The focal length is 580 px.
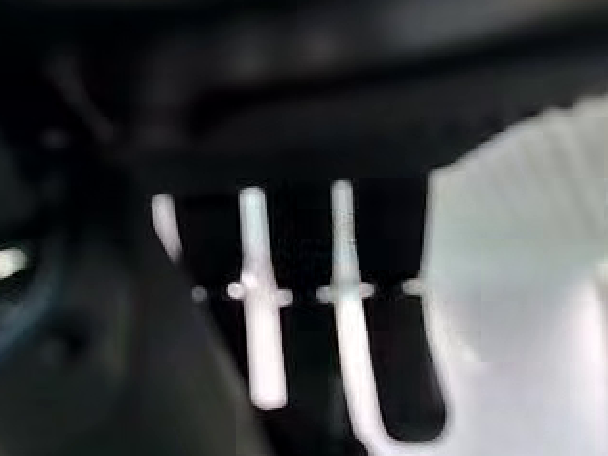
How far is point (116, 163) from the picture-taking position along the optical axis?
6.3 centimetres

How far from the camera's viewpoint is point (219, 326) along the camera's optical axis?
0.12 meters

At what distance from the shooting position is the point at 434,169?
80 millimetres

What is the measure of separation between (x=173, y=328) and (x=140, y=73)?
27mm

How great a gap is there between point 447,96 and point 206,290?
0.07 m

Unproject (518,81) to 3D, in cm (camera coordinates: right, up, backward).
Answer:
(2.2, 1.5, -6.1)

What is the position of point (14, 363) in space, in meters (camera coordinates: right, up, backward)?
(-0.026, -0.012, -0.052)

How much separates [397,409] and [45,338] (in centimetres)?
9.9

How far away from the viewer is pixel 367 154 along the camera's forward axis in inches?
2.87

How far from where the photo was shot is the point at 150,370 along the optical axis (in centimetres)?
6.0

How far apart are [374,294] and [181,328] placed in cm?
6.6

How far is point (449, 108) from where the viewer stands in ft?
0.21

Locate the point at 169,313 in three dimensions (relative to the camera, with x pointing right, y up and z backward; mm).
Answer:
(-15, -9, -64)

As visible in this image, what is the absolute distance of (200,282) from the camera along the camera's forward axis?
0.385ft

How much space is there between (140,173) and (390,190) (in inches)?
2.31

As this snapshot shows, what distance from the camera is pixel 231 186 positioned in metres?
0.08

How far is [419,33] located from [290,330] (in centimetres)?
7.5

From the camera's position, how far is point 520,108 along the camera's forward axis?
2.54 inches
